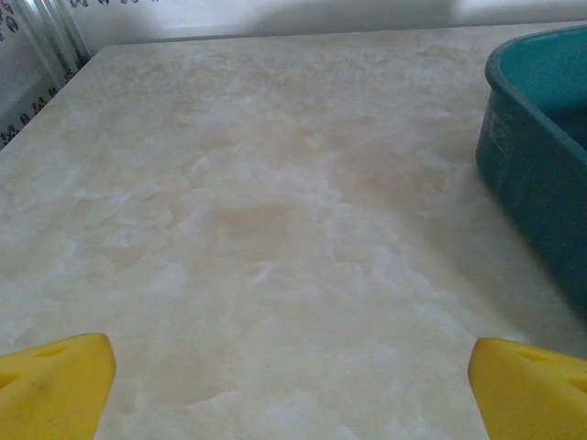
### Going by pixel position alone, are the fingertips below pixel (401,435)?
Nope

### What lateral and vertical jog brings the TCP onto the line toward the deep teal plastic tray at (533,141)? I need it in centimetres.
right 10, up 4

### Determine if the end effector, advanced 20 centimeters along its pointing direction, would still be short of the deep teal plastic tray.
Nope

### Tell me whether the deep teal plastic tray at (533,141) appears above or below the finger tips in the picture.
Above

